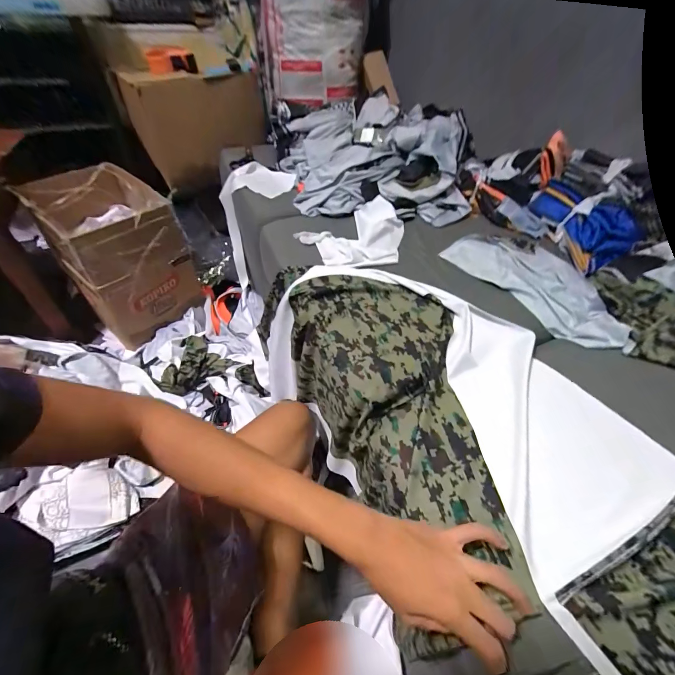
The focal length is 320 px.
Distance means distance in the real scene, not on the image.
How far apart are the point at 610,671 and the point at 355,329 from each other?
0.439m

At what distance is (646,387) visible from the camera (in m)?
0.584

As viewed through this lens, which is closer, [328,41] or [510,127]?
[328,41]

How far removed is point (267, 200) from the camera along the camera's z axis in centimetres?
85.8

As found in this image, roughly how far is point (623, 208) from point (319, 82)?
3.195 ft

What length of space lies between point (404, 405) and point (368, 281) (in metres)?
0.253

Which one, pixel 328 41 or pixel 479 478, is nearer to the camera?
pixel 479 478

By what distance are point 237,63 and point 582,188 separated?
106.5 cm

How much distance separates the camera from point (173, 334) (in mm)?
937

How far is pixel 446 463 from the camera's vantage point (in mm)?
391

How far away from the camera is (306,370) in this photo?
23.72 inches

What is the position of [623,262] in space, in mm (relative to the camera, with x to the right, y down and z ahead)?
(546, -143, 620)

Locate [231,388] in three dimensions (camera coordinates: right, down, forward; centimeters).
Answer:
(-26.0, 12.5, 79.6)

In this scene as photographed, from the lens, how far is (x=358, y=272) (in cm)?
62.8

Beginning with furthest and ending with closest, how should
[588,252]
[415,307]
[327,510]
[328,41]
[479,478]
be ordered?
[328,41] > [588,252] > [415,307] > [479,478] > [327,510]

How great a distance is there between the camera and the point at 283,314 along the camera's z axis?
0.667 meters

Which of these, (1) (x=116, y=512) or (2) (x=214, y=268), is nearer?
(1) (x=116, y=512)

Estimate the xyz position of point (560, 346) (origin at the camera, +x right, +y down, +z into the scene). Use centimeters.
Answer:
(43.2, 1.7, 62.8)

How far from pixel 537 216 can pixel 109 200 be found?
4.035 ft

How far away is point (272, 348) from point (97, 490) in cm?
44.8

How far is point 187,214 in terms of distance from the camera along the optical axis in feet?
3.931

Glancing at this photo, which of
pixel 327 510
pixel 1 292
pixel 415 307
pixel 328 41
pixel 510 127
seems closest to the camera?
pixel 327 510

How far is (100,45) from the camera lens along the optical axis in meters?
0.998
